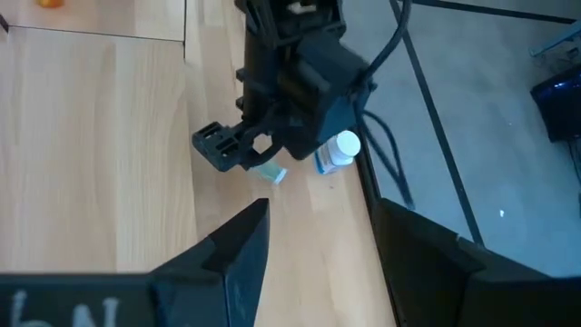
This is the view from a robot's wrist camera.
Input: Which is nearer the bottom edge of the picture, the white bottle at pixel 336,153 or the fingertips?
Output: the fingertips
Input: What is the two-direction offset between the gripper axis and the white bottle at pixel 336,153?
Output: right by 5.5 cm; down by 8.4 cm
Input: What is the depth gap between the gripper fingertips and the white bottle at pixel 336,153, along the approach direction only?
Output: 30.9 cm
